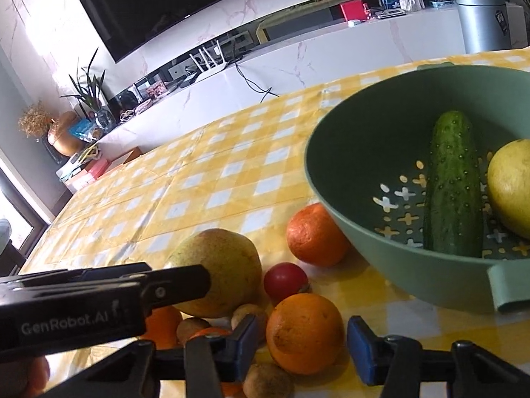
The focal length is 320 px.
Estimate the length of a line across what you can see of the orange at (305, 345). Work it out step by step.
Actual size: about 3.7 cm
Edge pixels: (305, 293), (305, 374)
Size in pixels = 374 - 293 = 81 px
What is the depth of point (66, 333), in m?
0.082
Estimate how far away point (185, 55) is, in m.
1.632
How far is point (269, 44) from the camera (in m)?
1.552
